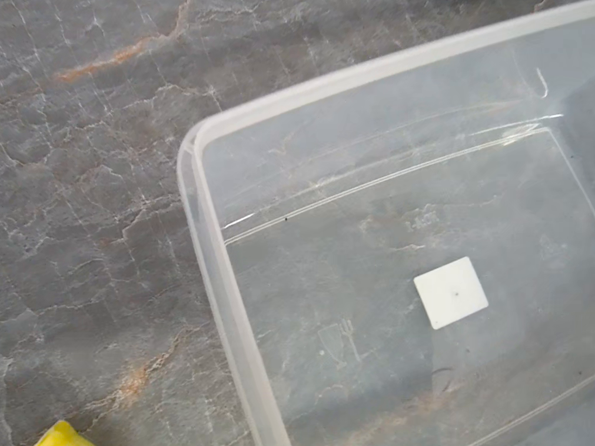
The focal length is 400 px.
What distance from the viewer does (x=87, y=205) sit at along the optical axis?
204 millimetres

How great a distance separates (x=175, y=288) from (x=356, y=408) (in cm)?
11.7

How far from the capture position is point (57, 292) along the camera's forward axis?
187 mm

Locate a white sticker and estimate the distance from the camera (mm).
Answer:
[451,292], 256 mm

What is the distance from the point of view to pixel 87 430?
17.4 cm

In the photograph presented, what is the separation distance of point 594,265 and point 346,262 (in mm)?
170

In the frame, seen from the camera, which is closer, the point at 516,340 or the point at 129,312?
the point at 129,312

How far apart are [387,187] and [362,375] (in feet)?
0.35

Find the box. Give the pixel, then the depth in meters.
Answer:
(515, 210), 0.287 meters

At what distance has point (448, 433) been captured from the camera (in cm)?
23.1

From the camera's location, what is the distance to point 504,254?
0.28 m

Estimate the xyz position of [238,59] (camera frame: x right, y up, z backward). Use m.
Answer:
(-0.039, 0.095, -0.257)

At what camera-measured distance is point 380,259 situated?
24.8 centimetres

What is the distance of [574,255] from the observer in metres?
0.29

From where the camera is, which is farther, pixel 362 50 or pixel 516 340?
pixel 362 50

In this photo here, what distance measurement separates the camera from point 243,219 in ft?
0.75

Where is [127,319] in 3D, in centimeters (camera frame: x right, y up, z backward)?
(-9.0, -4.7, -19.4)

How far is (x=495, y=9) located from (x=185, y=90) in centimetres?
23.6

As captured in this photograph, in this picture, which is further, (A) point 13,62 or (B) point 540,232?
(B) point 540,232
